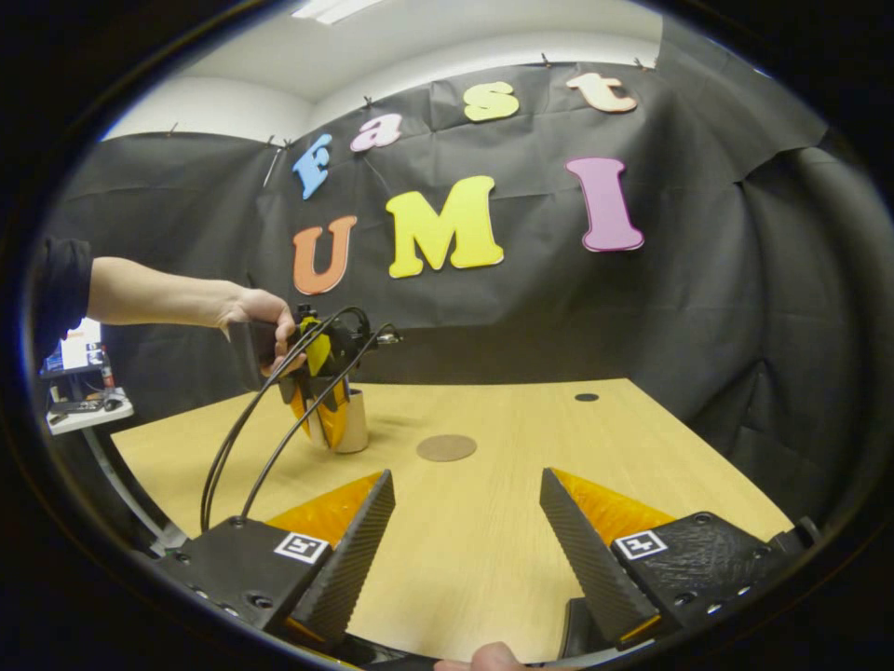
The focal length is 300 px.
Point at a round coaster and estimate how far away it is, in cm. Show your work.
Pixel: (443, 448)
Edges: (416, 450), (476, 445)
Apparent size = √((476 − 416)² + (450 − 445)²) = 60 px
Physical size ≈ 9.5 cm
Distance = focal length × physical size ÷ apparent size = 300 × 9.5 ÷ 60 = 47.5 cm
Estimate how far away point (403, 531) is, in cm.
24.4
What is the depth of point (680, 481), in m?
0.248
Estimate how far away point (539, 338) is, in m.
0.760
